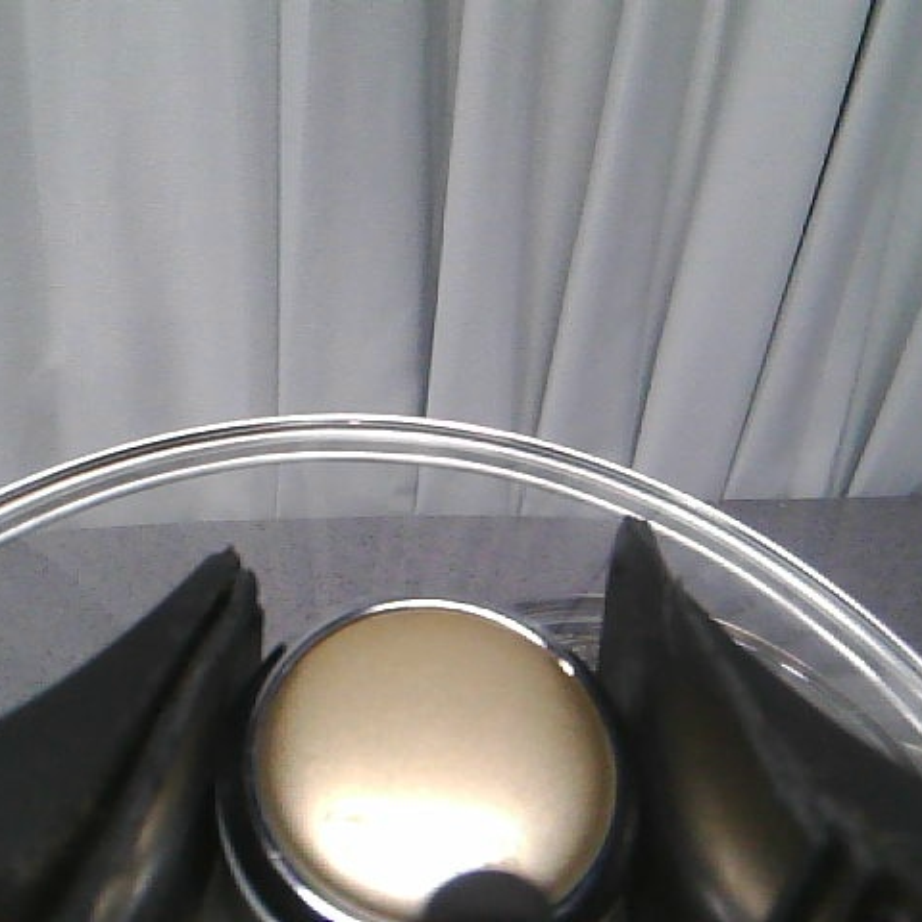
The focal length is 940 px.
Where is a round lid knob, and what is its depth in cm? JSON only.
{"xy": [431, 748], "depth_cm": 9.6}
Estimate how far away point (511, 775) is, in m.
0.094
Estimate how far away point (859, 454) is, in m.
0.872
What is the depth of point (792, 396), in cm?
82.1
